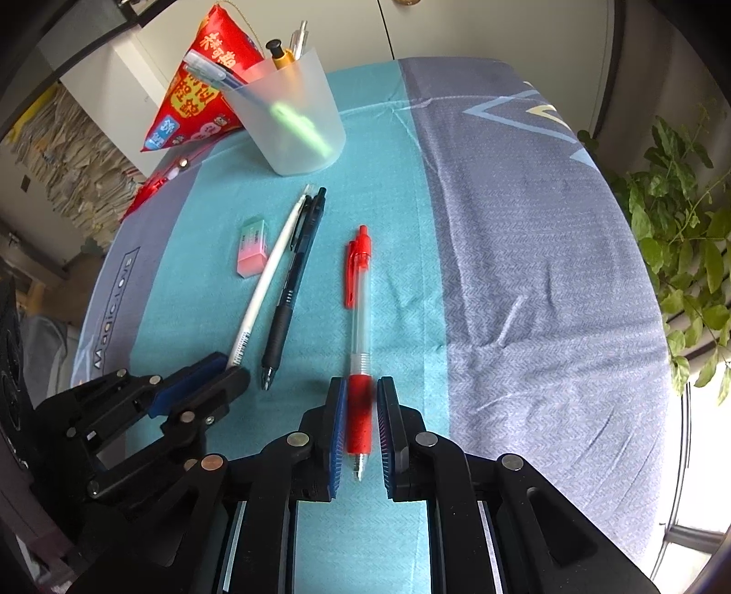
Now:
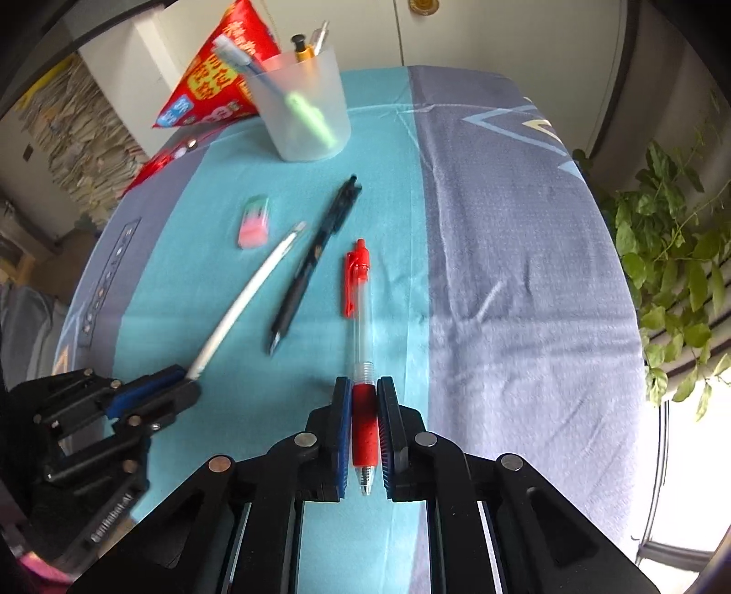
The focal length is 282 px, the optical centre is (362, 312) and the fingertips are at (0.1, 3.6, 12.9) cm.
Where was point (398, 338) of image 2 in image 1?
[414, 369]
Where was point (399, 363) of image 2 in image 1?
[416, 396]
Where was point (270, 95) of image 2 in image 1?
[253, 108]
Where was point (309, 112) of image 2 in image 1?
[297, 121]
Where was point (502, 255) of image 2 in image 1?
[520, 265]
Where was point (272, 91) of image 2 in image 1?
[254, 104]
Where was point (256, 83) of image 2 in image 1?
[237, 97]
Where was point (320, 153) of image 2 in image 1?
[315, 163]
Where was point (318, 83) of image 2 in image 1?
[303, 89]
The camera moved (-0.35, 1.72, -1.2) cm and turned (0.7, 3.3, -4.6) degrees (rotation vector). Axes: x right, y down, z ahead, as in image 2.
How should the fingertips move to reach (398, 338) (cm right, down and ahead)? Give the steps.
In image 1: (414, 369)
Lens distortion: small
Without the rotation = (414, 369) rotated by (-0.7, -3.3, 4.6) degrees = (393, 375)
Disparity in y = 375 - 338 = 37 px
Pixels from centre = 375 - 312 = 63 px
Depth = (focal length × move down - pixels from centre × move ahead) / disparity = (282 × 1.72 - 63 × (-1.2)) / 37 = (485.04 - (-75.6)) / 37 = 560.64 / 37 = 15.2 cm
Right of the camera = (x - centre x) × depth / focal length = (398 - 362) × 15.2 / 282 = 1.9 cm
Down from the camera = (y - centre y) × depth / focal length = (338 - 312) × 15.2 / 282 = 1.4 cm
From the fingertips = (right, down, depth) - fingertips = (1.9, 1.4, 15.2) - (0.1, 3.6, 12.9) = (1.8, -2.2, 2.3) cm
Is that point where the fingertips would close? no
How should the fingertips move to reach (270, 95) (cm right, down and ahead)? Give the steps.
In image 1: (253, 108)
Lens distortion: too large to triangulate
Estimated depth ≈ 15.7 cm
Right of the camera ≈ -6.9 cm
Down from the camera ≈ -16.3 cm
From the fingertips = (right, down, depth) - fingertips = (-6.9, -16.3, 15.7) - (0.1, 3.6, 12.9) = (-7.0, -19.9, 2.8) cm
Is that point where the fingertips would close? no
